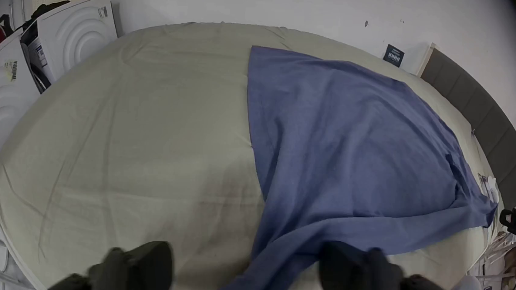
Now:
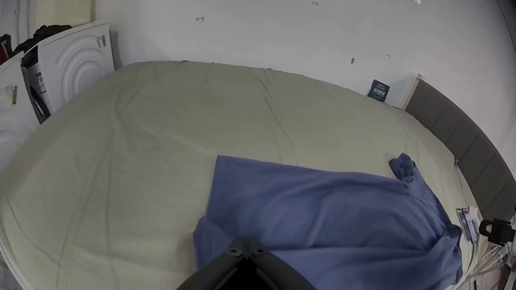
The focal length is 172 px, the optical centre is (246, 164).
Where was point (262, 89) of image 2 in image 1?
[279, 38]
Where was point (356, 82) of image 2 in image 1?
[371, 45]
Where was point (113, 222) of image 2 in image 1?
[114, 151]
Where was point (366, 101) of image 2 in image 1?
[382, 64]
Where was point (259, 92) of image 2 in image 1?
[276, 40]
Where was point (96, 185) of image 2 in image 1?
[98, 120]
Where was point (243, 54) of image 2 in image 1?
[253, 14]
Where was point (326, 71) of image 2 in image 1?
[339, 32]
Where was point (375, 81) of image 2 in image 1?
[390, 46]
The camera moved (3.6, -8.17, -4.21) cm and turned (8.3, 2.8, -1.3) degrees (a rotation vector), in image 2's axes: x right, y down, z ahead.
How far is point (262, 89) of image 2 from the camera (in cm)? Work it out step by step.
Same point in image 1: (279, 38)
Lens distortion: too large to triangulate
Depth: about 58.4 cm
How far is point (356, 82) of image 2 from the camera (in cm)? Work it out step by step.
Same point in image 1: (371, 45)
Lens distortion: too large to triangulate
Depth: about 93.9 cm
